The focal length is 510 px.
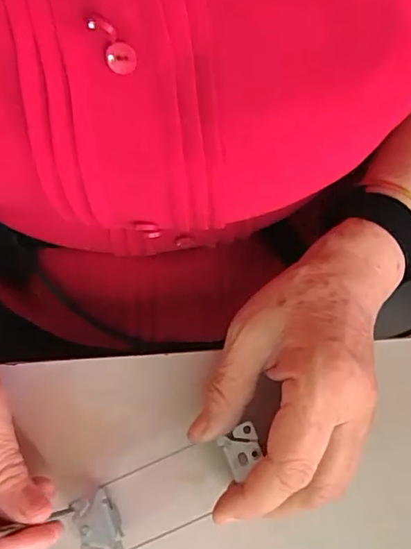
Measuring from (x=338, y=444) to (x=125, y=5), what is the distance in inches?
8.12

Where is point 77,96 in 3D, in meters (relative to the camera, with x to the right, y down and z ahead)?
(-0.053, -0.074, 0.218)

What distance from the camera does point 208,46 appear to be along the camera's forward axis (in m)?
0.211

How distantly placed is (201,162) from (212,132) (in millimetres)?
14

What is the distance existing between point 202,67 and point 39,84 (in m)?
0.067

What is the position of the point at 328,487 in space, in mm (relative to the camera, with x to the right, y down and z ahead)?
(58, 100, 231)

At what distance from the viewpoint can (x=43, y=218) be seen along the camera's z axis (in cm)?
28.0

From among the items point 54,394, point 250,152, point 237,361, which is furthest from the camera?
point 54,394

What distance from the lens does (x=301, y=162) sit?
0.246 m

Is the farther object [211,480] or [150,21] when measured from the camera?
[211,480]

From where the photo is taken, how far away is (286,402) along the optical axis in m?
0.235

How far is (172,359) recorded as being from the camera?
308 millimetres

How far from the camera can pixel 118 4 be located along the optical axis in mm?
198

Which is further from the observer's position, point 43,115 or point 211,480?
point 211,480

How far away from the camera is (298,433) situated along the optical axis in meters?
0.224

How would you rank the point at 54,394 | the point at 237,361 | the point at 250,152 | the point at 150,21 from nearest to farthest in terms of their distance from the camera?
the point at 150,21 → the point at 250,152 → the point at 237,361 → the point at 54,394

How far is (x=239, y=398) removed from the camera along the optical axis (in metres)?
0.258

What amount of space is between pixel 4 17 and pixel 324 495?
0.241 meters

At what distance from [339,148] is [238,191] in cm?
5.2

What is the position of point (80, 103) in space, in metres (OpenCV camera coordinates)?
(-0.052, -0.072, 0.220)

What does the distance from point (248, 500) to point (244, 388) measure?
0.177 feet

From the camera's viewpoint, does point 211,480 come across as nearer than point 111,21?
No

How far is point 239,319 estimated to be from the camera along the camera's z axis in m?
0.270
